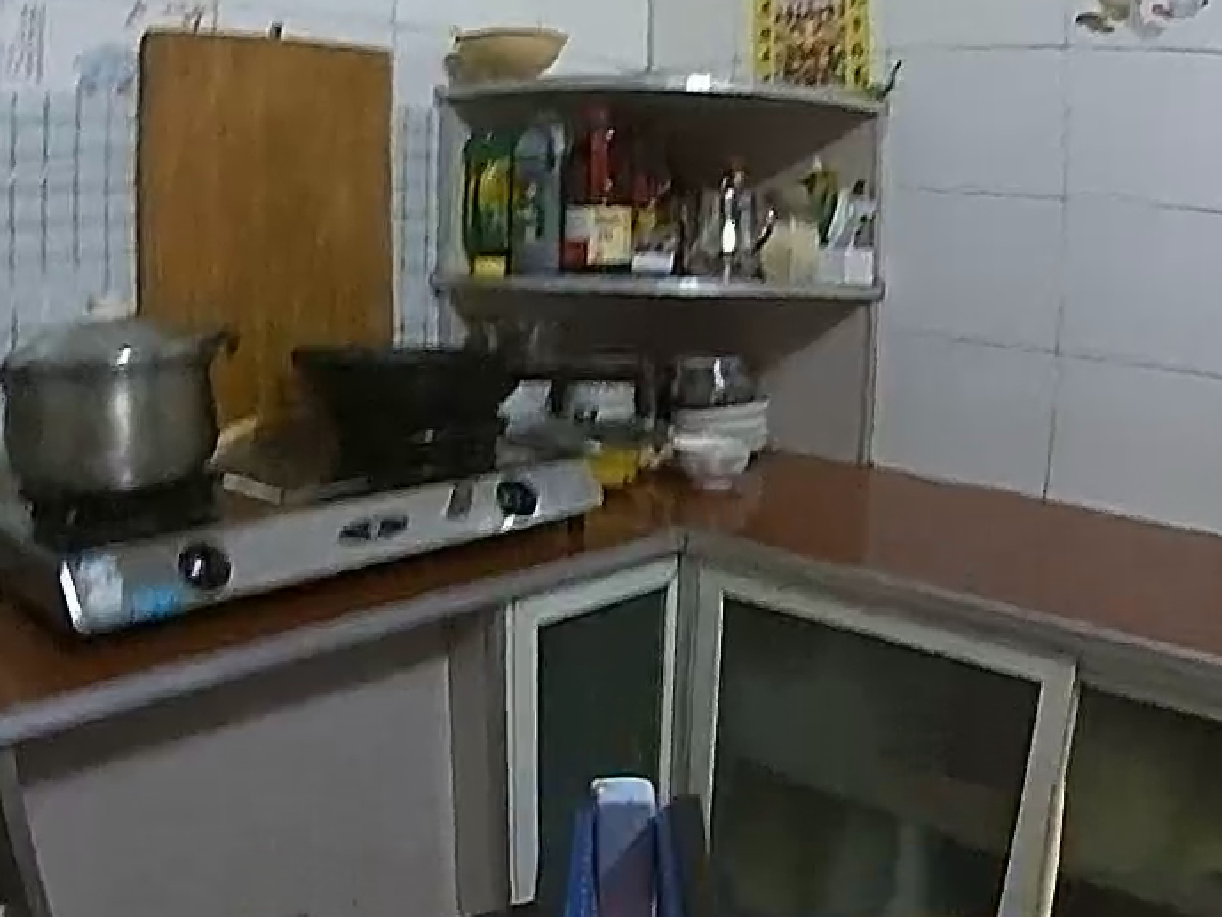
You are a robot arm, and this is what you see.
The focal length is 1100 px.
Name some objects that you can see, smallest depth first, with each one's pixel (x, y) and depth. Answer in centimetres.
- rectangular wooden cutting board: [265, 205]; 149.6 cm
- metal corner shelf: [698, 89]; 158.8 cm

